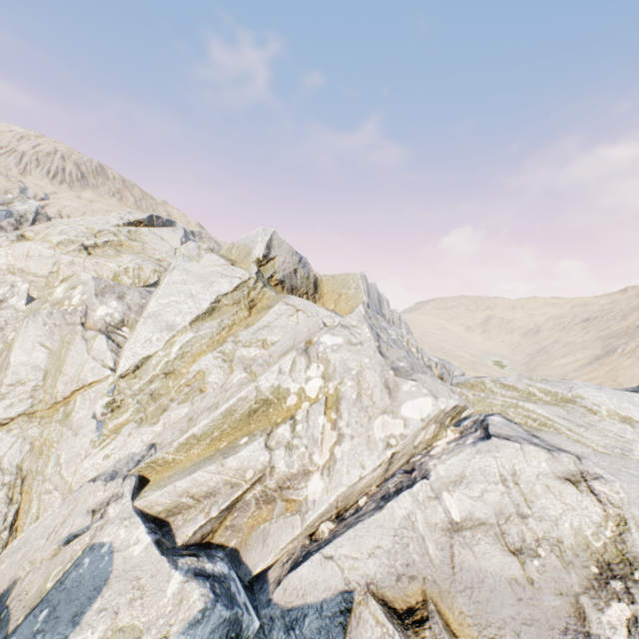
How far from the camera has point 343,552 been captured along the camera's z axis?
565 cm

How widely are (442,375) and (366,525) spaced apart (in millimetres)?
13265

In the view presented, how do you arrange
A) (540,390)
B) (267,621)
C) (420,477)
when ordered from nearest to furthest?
(267,621) → (420,477) → (540,390)

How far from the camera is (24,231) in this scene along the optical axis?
20.5 meters

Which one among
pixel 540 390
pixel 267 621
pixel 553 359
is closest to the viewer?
pixel 267 621

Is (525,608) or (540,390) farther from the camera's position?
(540,390)

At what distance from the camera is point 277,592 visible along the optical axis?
5.51 metres

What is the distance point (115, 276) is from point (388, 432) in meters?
19.1

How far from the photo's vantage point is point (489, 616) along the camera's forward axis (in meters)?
4.70

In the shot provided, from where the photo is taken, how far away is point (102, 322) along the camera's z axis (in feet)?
50.2

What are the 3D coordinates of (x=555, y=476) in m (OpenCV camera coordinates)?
(4.12, 2.74, 5.57)

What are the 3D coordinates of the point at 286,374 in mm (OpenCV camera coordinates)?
(-902, 1495, 8617)

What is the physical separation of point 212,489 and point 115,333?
36.0 ft

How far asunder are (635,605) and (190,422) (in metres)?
11.2

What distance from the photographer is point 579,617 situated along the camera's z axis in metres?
4.40

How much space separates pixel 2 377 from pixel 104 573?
1383cm

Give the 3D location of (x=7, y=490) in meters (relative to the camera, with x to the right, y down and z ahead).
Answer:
(-11.73, 6.44, 12.01)

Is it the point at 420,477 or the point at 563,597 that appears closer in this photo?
the point at 563,597

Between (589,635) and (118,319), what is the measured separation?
713 inches

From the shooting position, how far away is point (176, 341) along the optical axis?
13938 mm

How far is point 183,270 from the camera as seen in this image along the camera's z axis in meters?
16.6

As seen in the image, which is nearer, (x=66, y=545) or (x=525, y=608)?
(x=525, y=608)

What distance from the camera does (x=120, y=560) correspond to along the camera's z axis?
603cm
